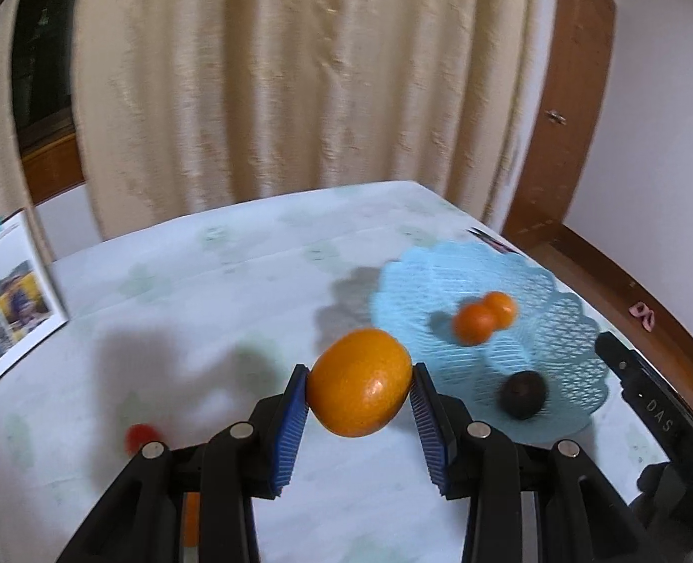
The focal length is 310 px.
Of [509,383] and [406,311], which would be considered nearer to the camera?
[509,383]

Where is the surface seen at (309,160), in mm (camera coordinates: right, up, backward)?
(-84, 270, -646)

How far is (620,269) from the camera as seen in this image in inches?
62.71

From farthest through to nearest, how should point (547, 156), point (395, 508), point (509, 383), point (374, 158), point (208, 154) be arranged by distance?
point (547, 156)
point (374, 158)
point (208, 154)
point (509, 383)
point (395, 508)

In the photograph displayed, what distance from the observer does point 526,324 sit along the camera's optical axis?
10.72 inches

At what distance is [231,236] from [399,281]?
9.11 inches

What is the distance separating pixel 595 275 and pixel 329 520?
8.319 feet

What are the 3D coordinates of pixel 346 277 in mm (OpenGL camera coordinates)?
(-1, 4, -330)

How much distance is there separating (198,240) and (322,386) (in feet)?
1.085

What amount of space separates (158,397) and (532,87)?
1529 mm

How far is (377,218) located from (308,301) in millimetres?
196

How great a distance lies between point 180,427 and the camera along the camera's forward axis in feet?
0.605

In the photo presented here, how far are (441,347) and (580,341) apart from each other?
0.139m

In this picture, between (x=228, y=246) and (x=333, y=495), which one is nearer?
(x=333, y=495)

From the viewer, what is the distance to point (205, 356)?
0.236 meters

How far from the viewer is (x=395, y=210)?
463mm

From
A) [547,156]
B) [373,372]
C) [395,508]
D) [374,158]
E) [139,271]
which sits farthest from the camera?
[547,156]

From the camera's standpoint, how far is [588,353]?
0.677 feet

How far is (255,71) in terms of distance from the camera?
419 millimetres

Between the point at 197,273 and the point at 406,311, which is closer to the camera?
the point at 406,311

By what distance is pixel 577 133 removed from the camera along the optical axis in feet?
4.415

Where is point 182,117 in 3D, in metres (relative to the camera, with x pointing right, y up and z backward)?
(-0.274, 0.274, -0.404)

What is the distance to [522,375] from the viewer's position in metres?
0.205
